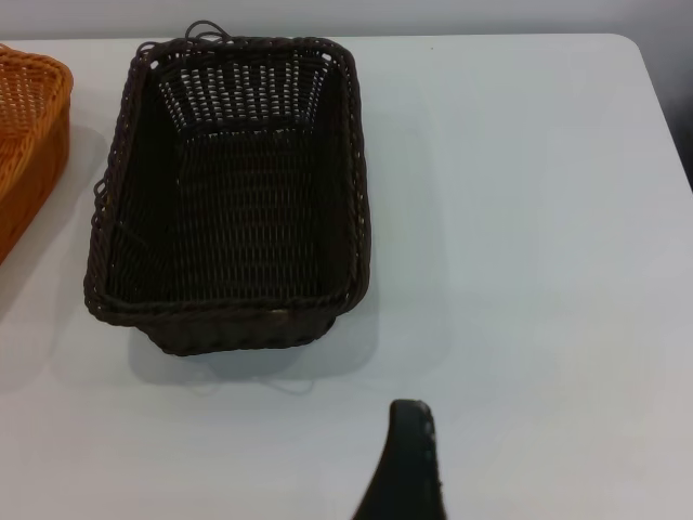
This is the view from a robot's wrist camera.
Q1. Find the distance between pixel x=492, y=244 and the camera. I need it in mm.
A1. The camera is 527 mm from pixel x=492, y=244.

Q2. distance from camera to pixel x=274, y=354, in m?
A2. Approximately 0.477 m.

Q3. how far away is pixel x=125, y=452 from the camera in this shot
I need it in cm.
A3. 44.0 cm or so.

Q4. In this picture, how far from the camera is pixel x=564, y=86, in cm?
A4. It's roughly 62.7 cm from the lens.

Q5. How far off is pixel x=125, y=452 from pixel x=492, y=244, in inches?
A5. Looks like 12.3 in.

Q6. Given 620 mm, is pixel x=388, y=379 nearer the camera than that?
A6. yep

